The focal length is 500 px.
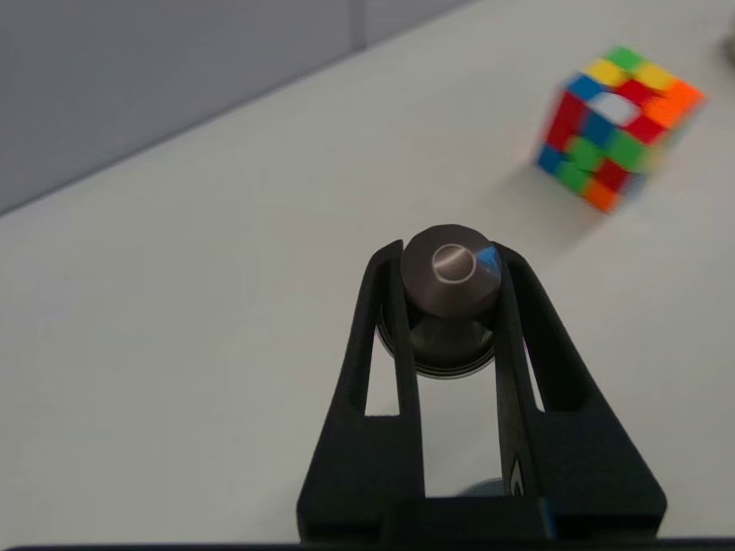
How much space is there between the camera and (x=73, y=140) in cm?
28.8

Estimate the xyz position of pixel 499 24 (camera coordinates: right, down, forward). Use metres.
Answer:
(0.103, -0.195, 0.375)

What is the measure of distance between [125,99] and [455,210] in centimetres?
19.5

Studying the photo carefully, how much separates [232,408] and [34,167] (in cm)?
17.7

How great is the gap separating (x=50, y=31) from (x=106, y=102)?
0.139ft

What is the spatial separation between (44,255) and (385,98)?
0.223m

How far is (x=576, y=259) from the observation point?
0.265 m

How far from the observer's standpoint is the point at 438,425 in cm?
22.4

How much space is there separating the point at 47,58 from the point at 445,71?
9.22 inches

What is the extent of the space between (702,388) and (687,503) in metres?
0.056

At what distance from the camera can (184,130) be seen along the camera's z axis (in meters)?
0.323

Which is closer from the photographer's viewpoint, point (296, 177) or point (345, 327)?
point (345, 327)

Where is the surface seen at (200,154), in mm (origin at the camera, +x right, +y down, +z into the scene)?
(-102, -75, 315)

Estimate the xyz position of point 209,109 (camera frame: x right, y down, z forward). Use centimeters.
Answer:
(-9.9, -10.5, 32.3)

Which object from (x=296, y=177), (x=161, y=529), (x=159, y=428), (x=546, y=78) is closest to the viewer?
(x=161, y=529)

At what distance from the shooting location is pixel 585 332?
0.795 ft

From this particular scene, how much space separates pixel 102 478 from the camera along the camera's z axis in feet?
0.725

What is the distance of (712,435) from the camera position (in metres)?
0.213

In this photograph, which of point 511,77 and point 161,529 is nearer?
point 161,529

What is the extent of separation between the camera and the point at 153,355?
249 millimetres

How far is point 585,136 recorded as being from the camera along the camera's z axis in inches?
10.21

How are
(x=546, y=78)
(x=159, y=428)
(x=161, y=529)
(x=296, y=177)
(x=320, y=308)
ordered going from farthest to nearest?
(x=546, y=78)
(x=296, y=177)
(x=320, y=308)
(x=159, y=428)
(x=161, y=529)

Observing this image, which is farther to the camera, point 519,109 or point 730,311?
point 519,109
